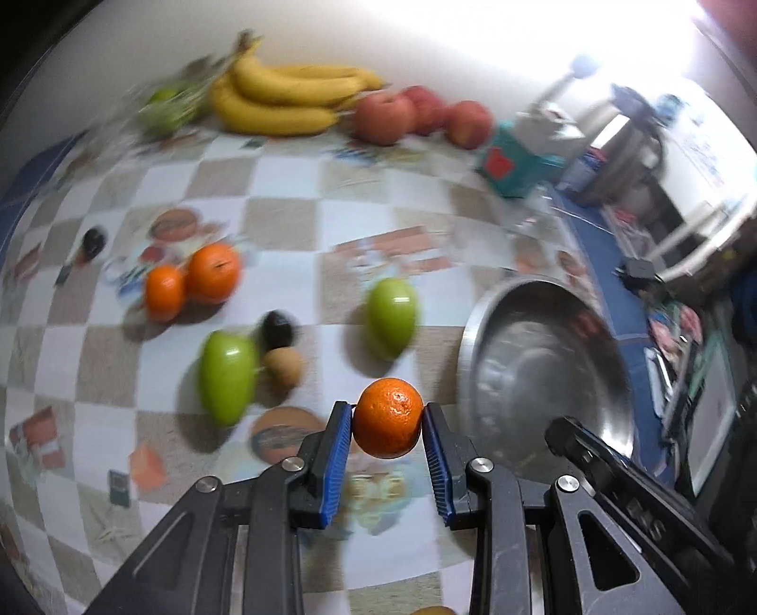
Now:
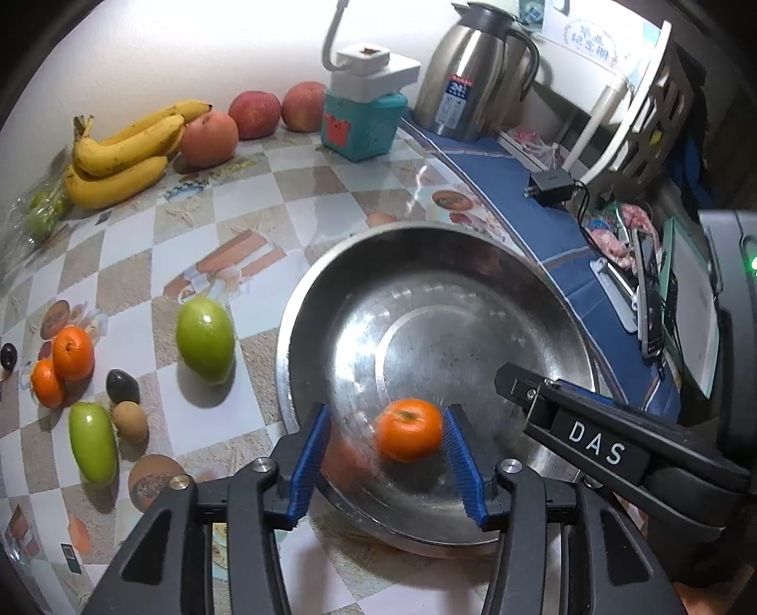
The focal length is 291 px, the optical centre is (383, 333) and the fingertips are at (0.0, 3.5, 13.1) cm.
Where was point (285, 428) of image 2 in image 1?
[463, 415]
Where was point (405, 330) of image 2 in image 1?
[528, 362]
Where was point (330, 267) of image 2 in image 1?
[504, 296]
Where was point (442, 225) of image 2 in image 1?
[566, 287]
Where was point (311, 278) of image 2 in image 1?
[492, 301]
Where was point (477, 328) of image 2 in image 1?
[568, 376]
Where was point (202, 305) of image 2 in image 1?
[399, 285]
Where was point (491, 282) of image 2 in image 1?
[585, 343]
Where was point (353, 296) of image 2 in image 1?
[503, 322]
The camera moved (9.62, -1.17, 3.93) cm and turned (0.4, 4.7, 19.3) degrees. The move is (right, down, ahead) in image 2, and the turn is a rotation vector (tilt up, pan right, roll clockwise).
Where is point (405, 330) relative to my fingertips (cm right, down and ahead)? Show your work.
Match in image 1: (528, 362)
Lens distortion: too large to triangulate
Estimated depth ≈ 20.9 cm
Right of the camera = (x - centre x) · depth / focal length = (405 - 383) · 20.9 / 291 = 1.6 cm
Down from the camera = (y - centre y) · depth / focal length = (330 - 333) · 20.9 / 291 = -0.2 cm
Offset = (right, down, depth) - fingertips = (1.6, -0.2, 20.9) - (0.0, 3.5, 13.1) = (1.6, -3.7, 7.8) cm
Between the fingers? no
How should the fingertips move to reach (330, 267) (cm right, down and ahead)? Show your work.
Match in image 1: (504, 296)
Lens distortion: too large to triangulate
Estimated depth ≈ 18.3 cm
Right of the camera = (x - centre x) · depth / focal length = (330 - 383) · 18.3 / 291 = -3.3 cm
Down from the camera = (y - centre y) · depth / focal length = (267 - 333) · 18.3 / 291 = -4.2 cm
Offset = (right, down, depth) - fingertips = (-3.3, -4.2, 18.3) - (0.0, 3.5, 13.1) = (-3.3, -7.7, 5.2) cm
Between the fingers? no
